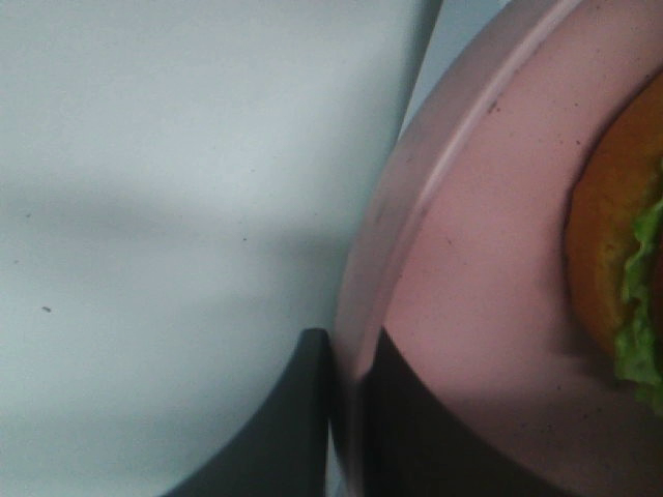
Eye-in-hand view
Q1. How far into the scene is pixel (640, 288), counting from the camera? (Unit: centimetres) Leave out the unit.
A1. 13.3

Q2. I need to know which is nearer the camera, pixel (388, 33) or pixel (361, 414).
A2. pixel (361, 414)

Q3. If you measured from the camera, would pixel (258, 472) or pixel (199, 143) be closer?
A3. pixel (258, 472)

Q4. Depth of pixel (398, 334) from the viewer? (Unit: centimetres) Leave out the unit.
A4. 12.2

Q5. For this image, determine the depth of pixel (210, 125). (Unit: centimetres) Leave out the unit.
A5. 15.3

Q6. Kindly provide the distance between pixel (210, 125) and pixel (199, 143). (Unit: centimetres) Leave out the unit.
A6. 0.6

